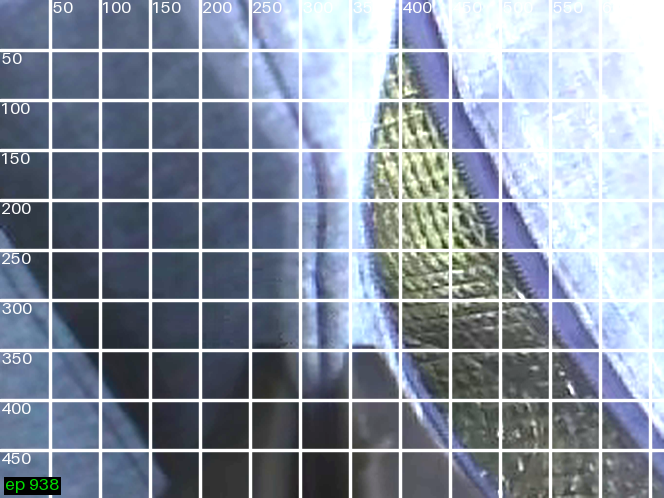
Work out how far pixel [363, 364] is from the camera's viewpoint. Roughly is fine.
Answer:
The depth is 4 inches.
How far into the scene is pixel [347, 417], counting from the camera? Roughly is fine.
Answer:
That's 4 inches.
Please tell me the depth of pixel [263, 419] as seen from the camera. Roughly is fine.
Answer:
I'd estimate 4 inches.
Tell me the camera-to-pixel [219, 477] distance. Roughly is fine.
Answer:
Around 3 inches.
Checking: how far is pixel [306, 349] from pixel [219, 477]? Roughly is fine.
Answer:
Estimated: 1 inch.
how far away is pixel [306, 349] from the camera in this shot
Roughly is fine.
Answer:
Somewhere near 4 inches.
